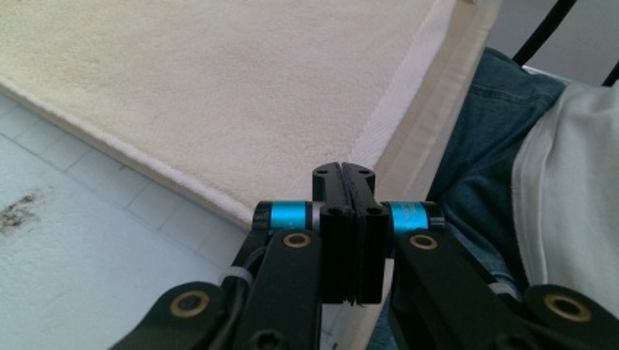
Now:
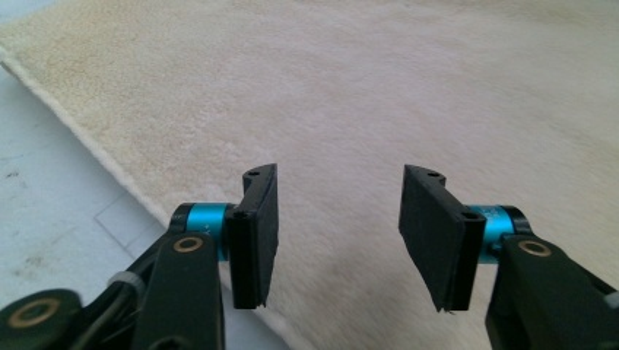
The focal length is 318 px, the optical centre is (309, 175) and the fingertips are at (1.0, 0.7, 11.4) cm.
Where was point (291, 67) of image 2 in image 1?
[147, 12]
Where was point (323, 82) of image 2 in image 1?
[171, 18]
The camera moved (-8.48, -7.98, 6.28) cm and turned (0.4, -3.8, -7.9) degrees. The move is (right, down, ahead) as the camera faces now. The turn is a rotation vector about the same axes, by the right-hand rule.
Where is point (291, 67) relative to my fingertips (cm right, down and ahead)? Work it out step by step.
In image 1: (147, 12)
Lens distortion: small
With the camera's turn undone = (147, 12) rotated by (-0.4, 3.8, 7.9) degrees = (196, 1)
Disparity in x = 196 - 291 = -95 px
Pixels from centre = 196 - 309 = -113 px
Depth = (focal length · move right - pixels from centre · move ahead) / disparity = (318 · (-8.48) - (-113) · 6.28) / (-95) = (-2696.64 - (-709.64)) / (-95) = -1987 / (-95) = 20.9 cm
Right of the camera = (x - centre x) · depth / focal length = (291 - 309) · 20.9 / 318 = -1.2 cm
Down from the camera = (y - centre y) · depth / focal length = (67 - 175) · 20.9 / 318 = -7.1 cm
From the fingertips = (right, down, depth) - fingertips = (-1.2, -7.1, 20.9) - (1.0, 0.7, 11.4) = (-2.2, -7.8, 9.5) cm
Between the fingers? no
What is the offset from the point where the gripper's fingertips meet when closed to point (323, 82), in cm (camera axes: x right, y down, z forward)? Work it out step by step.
In image 1: (171, 18)
Lens distortion: small
With the camera's turn undone = (171, 18) rotated by (-0.4, 3.8, 7.9) degrees = (218, 9)
Disparity in x = 218 - 323 = -105 px
Pixels from centre = 218 - 309 = -91 px
Depth = (focal length · move right - pixels from centre · move ahead) / disparity = (318 · (-8.48) - (-91) · 6.28) / (-105) = (-2696.64 - (-571.48)) / (-105) = -2125.16 / (-105) = 20.2 cm
Right of the camera = (x - centre x) · depth / focal length = (323 - 309) · 20.2 / 318 = 0.9 cm
Down from the camera = (y - centre y) · depth / focal length = (82 - 175) · 20.2 / 318 = -5.9 cm
From the fingertips = (right, down, depth) - fingertips = (0.9, -5.9, 20.2) - (1.0, 0.7, 11.4) = (-0.1, -6.6, 8.8) cm
Between the fingers? no
